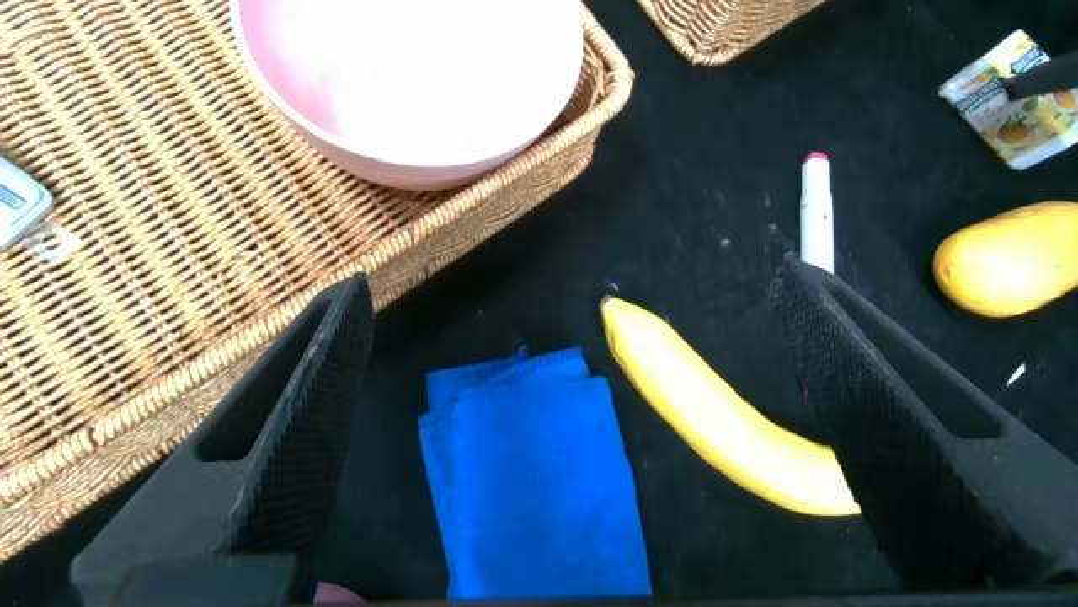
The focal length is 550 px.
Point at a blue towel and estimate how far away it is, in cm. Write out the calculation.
Location: (529, 474)
Endpoints: (434, 501), (629, 468)
Apparent size = sqrt((629 - 434)**2 + (501 - 468)**2) = 198 px
Physical size ~ 9.1 cm
Distance from the camera = focal length * physical size / apparent size = 550 * 9.1 / 198 = 25.3 cm
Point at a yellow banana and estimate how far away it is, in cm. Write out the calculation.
Location: (784, 466)
Endpoints: (604, 330), (846, 514)
Apparent size = sqrt((846 - 604)**2 + (514 - 330)**2) = 304 px
Physical size ~ 15.1 cm
Distance from the camera = focal length * physical size / apparent size = 550 * 15.1 / 304 = 27.3 cm
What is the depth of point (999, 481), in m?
0.068
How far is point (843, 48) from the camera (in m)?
0.385
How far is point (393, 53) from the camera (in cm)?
28.9
